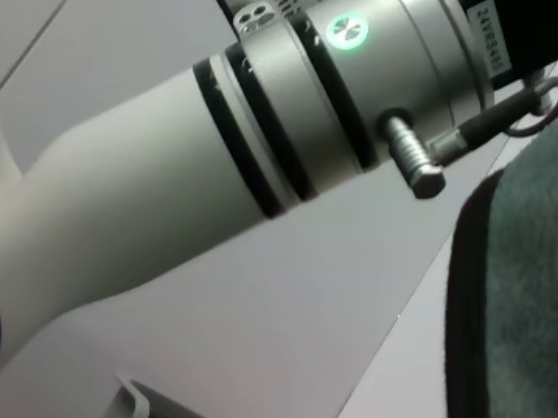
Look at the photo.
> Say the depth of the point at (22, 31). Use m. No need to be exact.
0.66m
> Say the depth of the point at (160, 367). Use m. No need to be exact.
0.76m
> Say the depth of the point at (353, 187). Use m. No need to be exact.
0.81m
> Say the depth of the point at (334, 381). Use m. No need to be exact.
0.84m
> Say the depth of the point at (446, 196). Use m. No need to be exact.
0.87m
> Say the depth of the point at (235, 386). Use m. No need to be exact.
0.79m
